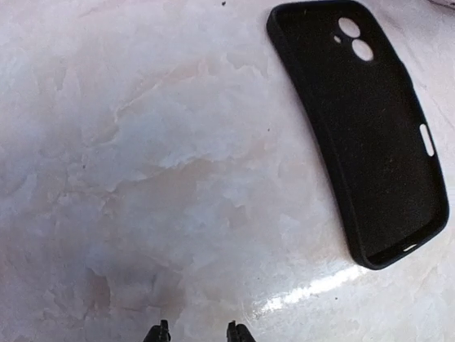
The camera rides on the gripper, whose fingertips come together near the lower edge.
Is the phone case near x=361, y=103 on the left or right of the gripper as seen in the photo? Reply in plain English. The phone case near x=361, y=103 is positioned to the gripper's right.
what is distance of the phone case near x=361, y=103 to the camera
Reply in plain English. Measured from the camera, the phone case near x=361, y=103 is 5.3 in away.
